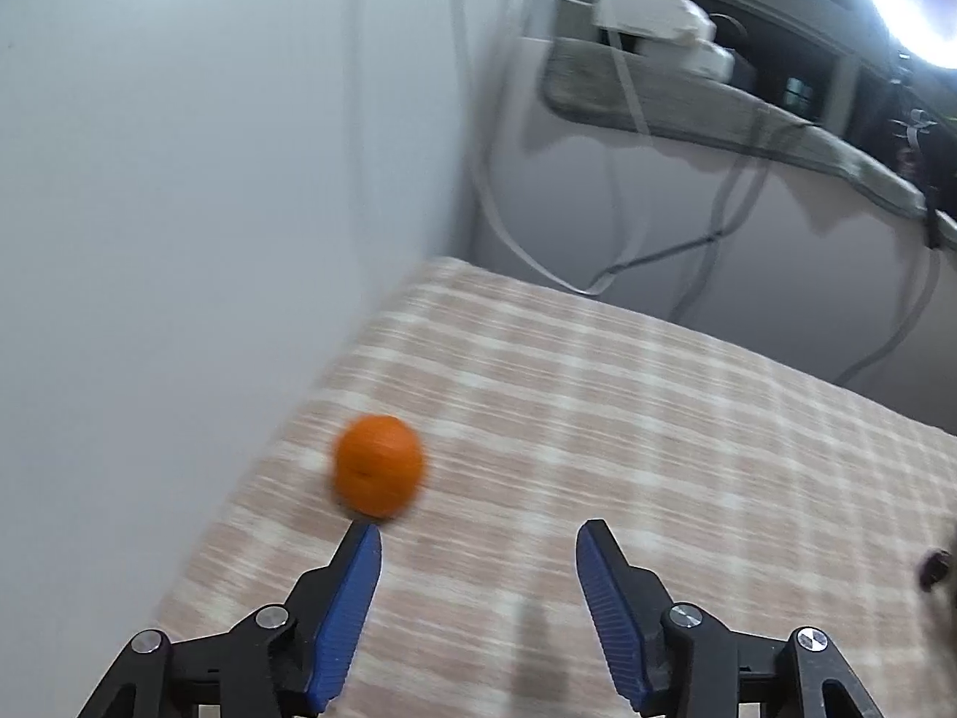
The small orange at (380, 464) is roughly 1.3 inches across.
